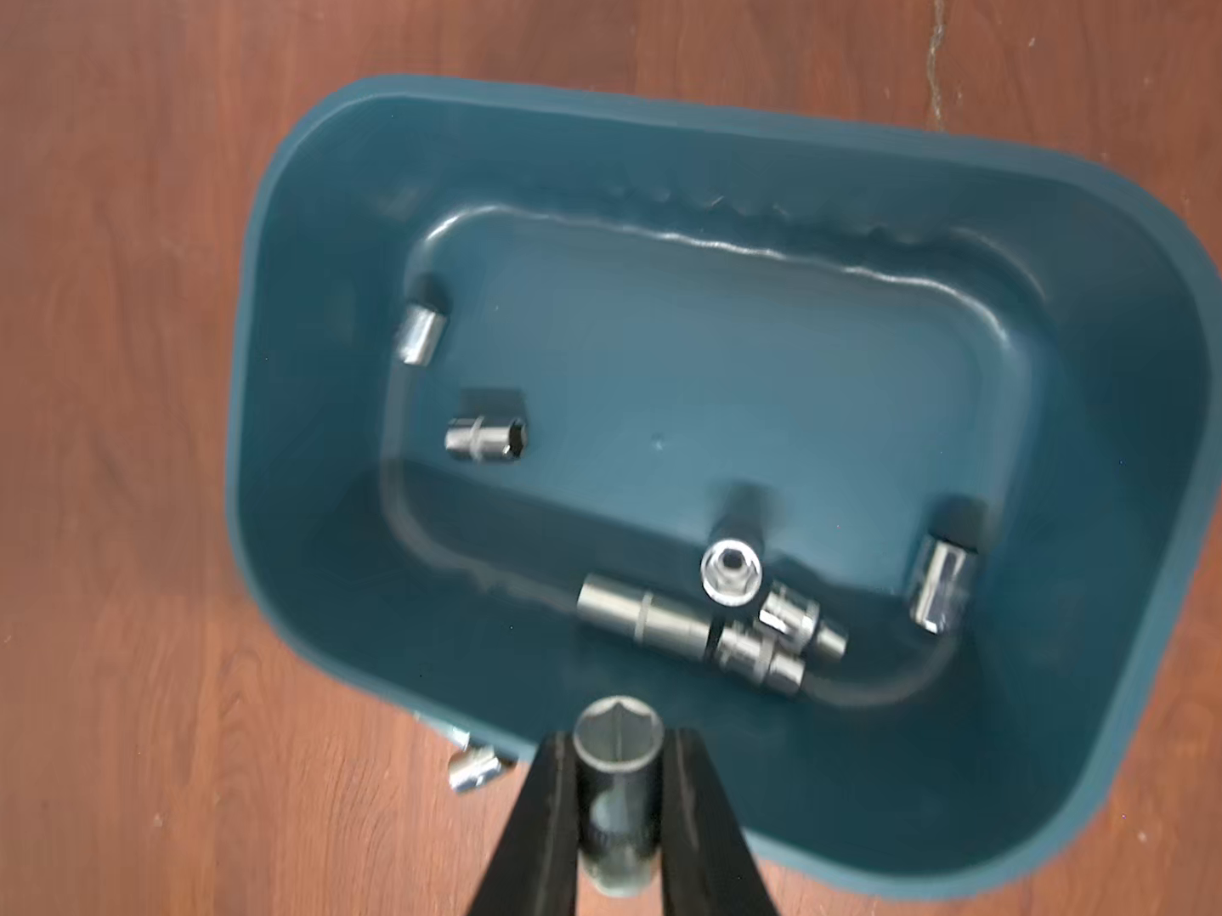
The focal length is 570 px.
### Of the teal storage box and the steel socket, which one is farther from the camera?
The teal storage box

